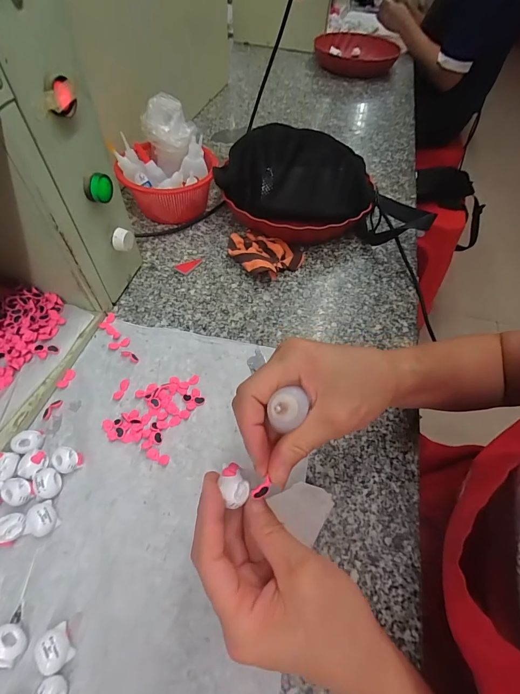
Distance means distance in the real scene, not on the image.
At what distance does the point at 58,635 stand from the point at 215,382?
0.787ft

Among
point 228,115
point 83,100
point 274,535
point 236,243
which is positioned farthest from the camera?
point 228,115

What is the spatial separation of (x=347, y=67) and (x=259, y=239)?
0.746 m

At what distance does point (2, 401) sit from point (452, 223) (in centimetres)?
114.6

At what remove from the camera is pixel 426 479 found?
40.8 cm

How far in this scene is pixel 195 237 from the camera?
1.747ft

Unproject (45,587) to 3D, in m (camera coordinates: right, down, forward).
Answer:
(-0.173, 0.194, 0.274)

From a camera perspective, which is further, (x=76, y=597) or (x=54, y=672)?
(x=76, y=597)

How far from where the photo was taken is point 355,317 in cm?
45.3

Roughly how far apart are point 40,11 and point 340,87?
2.902ft

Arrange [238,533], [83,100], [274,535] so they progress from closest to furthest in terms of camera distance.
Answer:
1. [274,535]
2. [238,533]
3. [83,100]

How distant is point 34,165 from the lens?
0.929 feet

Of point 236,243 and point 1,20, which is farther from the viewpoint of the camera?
point 236,243

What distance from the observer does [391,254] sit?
0.530 meters

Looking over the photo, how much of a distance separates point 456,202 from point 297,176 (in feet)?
2.660

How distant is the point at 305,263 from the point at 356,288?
0.084 metres

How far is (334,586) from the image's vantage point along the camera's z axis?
7.05 inches

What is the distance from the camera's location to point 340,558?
0.295 m

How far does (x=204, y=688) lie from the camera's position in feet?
0.803

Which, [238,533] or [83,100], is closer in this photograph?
[238,533]

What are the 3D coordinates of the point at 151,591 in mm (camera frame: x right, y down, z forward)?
(-88, 197, 275)

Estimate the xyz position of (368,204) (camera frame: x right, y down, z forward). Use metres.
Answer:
(0.166, -0.218, 0.519)

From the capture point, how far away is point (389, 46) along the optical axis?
1011 mm
